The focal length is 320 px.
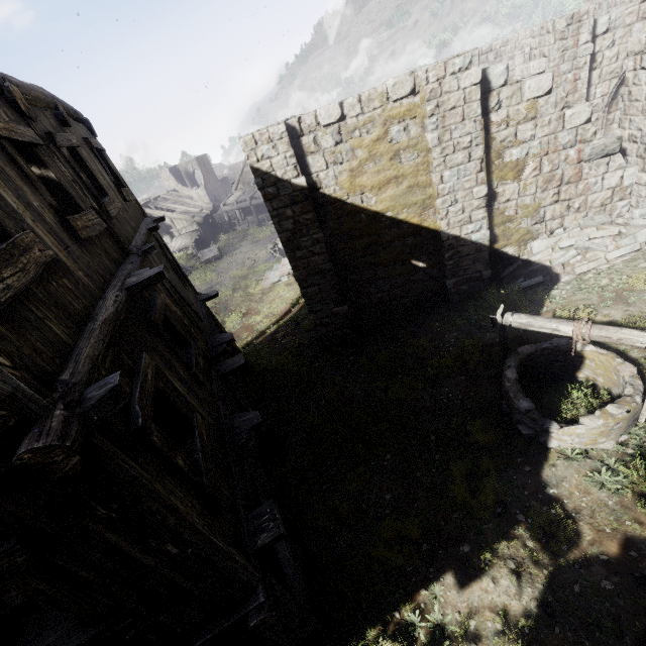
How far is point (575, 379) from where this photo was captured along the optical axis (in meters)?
6.50

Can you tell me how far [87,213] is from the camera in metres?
4.67

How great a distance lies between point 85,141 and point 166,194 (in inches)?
1407

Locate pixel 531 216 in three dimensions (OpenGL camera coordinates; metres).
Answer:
(6.17, 3.15, -9.56)

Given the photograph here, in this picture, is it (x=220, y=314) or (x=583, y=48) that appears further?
(x=220, y=314)

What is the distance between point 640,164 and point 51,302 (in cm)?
1308

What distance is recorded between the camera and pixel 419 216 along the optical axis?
379 inches

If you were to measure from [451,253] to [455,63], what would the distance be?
4.69 m

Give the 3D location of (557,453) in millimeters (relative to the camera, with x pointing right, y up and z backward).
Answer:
(4002, -2229, -5508)

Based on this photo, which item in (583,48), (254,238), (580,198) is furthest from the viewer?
(254,238)

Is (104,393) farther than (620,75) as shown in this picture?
No

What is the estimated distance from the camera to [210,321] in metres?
10.7

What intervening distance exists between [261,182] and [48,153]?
5075mm

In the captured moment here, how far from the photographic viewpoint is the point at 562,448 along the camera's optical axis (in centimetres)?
543

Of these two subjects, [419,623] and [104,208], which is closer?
[419,623]

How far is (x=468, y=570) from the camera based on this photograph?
15.5 feet

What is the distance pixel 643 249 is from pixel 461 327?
15.9ft

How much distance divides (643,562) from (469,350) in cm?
522

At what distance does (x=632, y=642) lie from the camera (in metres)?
3.48

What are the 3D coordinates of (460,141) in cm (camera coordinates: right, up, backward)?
(353, 464, -827)

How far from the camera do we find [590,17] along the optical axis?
10578 mm

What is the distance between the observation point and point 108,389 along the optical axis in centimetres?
219

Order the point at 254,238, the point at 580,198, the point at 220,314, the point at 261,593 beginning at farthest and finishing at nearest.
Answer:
the point at 254,238
the point at 220,314
the point at 580,198
the point at 261,593
